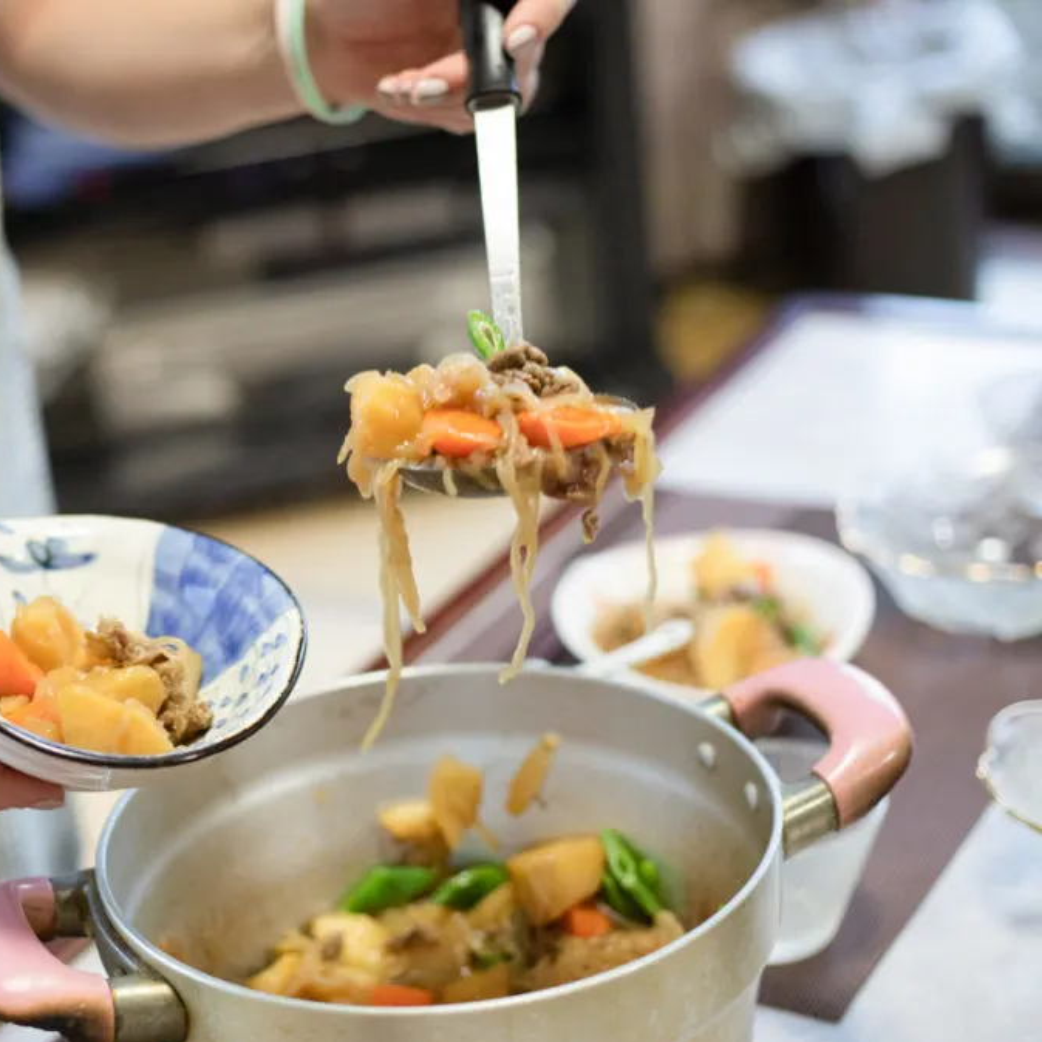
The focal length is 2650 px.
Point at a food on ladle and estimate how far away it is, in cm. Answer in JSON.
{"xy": [498, 442], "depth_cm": 96.9}
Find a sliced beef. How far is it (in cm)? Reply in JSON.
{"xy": [170, 670], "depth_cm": 95.3}
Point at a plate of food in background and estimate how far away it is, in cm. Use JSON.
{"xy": [721, 603], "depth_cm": 125.7}
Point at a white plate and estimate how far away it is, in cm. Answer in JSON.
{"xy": [790, 580], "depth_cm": 127.6}
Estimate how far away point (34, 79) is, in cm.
128.1
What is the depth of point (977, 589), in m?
1.198
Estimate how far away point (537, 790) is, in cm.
102.7
